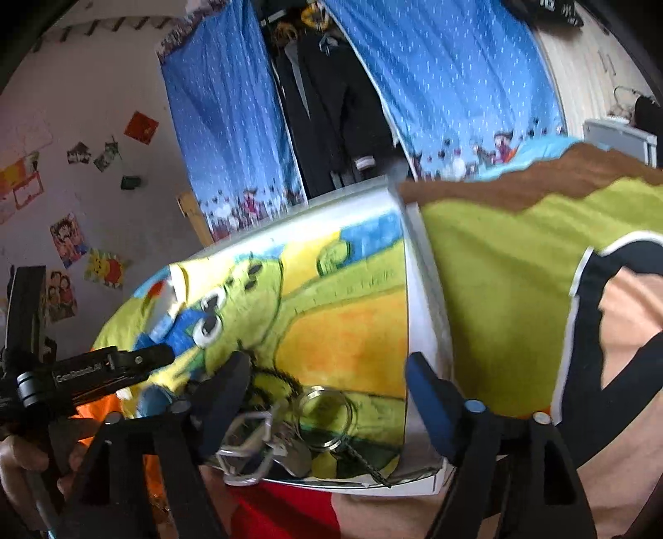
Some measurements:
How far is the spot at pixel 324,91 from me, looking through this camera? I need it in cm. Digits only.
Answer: 72.3
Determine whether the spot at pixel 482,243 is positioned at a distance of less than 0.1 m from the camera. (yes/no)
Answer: No.
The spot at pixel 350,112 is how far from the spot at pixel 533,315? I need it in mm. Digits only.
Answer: 934
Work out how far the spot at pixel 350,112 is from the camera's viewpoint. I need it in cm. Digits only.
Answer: 77.8
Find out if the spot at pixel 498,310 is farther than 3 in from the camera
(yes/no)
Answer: Yes.
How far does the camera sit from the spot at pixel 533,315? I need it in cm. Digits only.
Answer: 13.4
